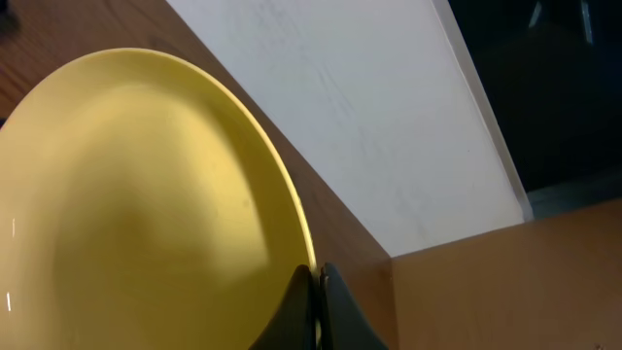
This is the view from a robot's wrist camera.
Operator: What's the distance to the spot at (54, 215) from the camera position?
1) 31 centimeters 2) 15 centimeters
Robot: 2)
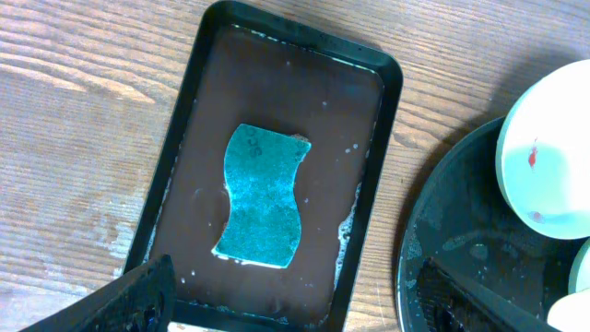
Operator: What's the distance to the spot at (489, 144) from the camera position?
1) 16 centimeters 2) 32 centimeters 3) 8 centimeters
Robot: 2)
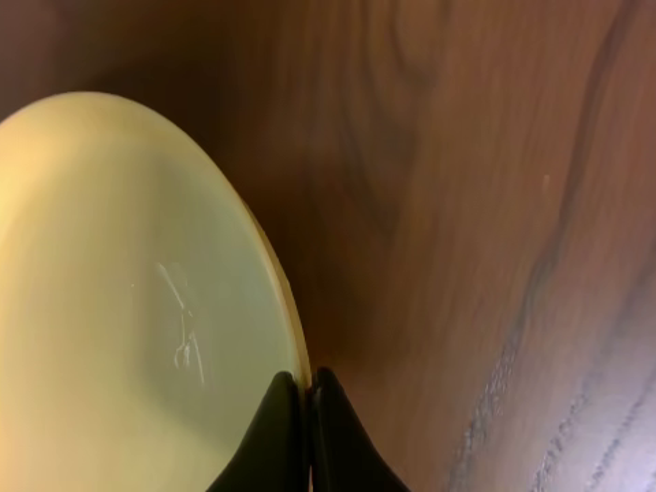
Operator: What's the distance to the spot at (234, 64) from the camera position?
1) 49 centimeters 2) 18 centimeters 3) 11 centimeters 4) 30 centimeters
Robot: 2)
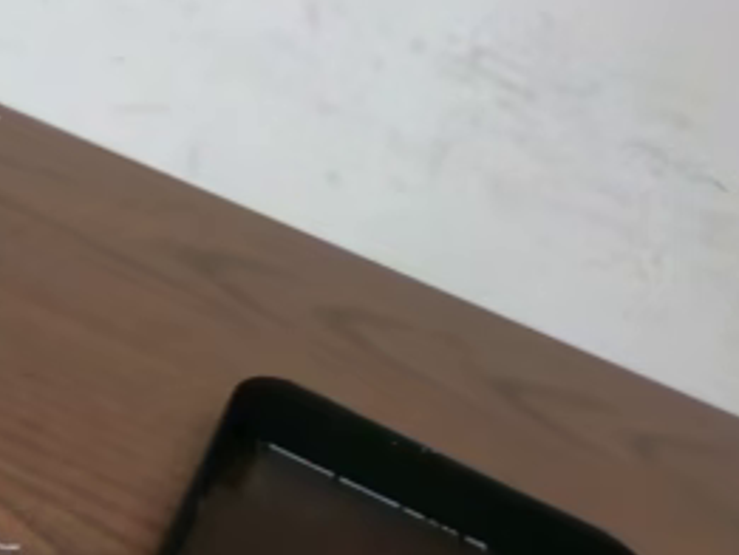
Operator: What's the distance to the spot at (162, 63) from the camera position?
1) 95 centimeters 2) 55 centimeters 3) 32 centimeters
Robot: 2)
